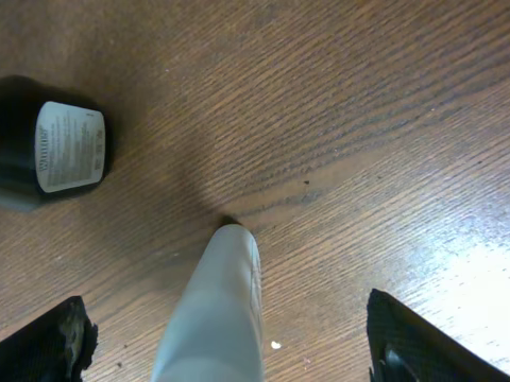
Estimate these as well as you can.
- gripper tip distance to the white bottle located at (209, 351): 1.1 centimetres
